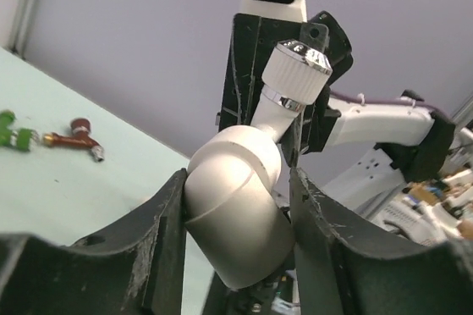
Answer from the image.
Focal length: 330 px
Compare the depth of the white fitting near x=237, y=224 and the green faucet near x=20, y=138. Which is farther?
green faucet
Could you tell me the width of the white fitting near x=237, y=224 (centimetres)? Digits only.
3
what length is the white fitting near x=237, y=224
(in centimetres) Digits only.
6
